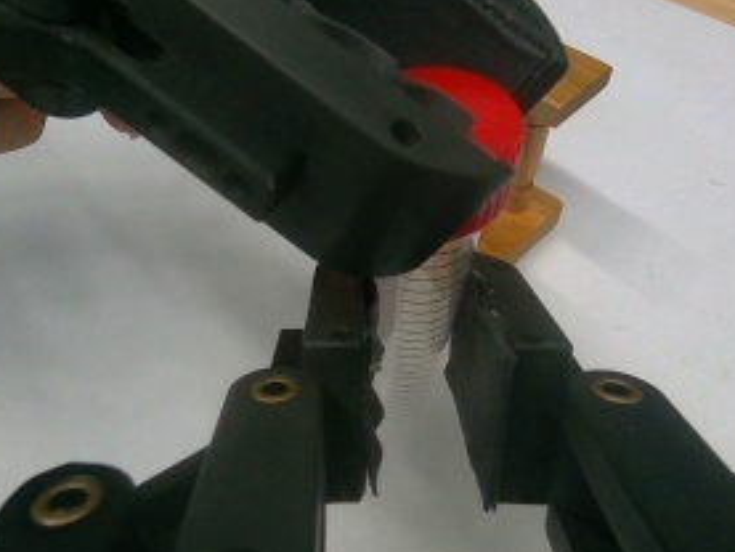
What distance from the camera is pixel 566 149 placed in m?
0.310

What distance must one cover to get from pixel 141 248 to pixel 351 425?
22.2cm

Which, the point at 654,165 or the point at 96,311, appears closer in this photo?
the point at 96,311

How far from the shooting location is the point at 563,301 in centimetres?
25.1

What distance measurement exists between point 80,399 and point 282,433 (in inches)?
7.58

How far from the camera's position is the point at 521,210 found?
26.0 centimetres

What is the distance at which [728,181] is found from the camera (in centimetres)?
29.5

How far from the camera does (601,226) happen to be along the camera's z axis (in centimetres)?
27.7

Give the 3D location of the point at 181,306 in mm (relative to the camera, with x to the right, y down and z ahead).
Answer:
(-81, 13, 249)

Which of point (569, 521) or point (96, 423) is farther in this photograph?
point (96, 423)

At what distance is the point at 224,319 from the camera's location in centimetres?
24.5

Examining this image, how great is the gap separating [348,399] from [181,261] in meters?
0.209

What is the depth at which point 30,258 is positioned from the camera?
10.45 inches

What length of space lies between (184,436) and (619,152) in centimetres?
25.7

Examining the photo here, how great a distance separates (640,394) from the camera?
7.1 cm

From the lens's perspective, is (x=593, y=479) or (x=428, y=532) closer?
(x=593, y=479)

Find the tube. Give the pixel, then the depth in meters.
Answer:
(428, 319), 0.091 meters

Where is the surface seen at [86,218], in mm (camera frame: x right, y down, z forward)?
(-139, -28, 281)
